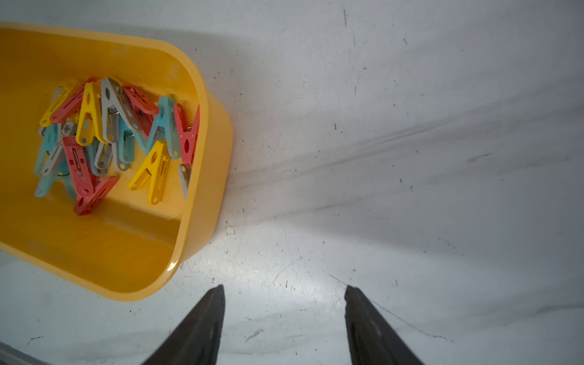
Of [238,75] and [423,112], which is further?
[238,75]

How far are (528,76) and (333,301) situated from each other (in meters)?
0.214

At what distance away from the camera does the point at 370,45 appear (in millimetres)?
169

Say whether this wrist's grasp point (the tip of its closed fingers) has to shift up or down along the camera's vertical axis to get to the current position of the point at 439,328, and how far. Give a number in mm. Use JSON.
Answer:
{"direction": "down", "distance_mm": 53}

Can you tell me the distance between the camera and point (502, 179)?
14.9 centimetres

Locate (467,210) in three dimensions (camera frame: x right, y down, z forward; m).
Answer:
(0.136, 0.019, 0.153)

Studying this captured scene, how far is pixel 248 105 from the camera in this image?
0.190 meters

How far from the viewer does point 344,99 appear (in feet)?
0.565

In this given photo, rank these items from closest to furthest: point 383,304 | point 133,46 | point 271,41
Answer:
point 133,46, point 383,304, point 271,41

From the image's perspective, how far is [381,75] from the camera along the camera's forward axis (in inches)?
6.55

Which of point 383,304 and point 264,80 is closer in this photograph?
point 383,304

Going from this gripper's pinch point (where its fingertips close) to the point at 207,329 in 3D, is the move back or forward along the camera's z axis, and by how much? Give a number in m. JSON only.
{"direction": "back", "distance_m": 0.019}

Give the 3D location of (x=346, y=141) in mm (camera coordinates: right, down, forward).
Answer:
(50, -32, 171)

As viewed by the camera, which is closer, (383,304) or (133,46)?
(133,46)

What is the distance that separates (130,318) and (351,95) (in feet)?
0.985

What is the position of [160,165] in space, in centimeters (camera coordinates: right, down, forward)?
(-11.9, -1.6, 19.5)

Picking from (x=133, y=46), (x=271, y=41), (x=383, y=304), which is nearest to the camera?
(x=133, y=46)

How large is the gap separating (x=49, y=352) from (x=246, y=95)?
0.358 metres

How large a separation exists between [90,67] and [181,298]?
22.6 centimetres

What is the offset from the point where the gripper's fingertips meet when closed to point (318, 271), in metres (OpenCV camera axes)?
(0.027, 0.020, 0.080)

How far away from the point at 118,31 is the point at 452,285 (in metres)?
0.389

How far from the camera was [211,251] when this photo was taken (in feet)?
0.643

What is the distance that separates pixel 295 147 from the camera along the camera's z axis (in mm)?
180

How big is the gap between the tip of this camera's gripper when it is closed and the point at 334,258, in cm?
8.7

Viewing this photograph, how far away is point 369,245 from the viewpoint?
167 mm

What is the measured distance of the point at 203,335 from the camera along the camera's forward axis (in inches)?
2.87

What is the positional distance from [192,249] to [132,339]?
0.524 ft
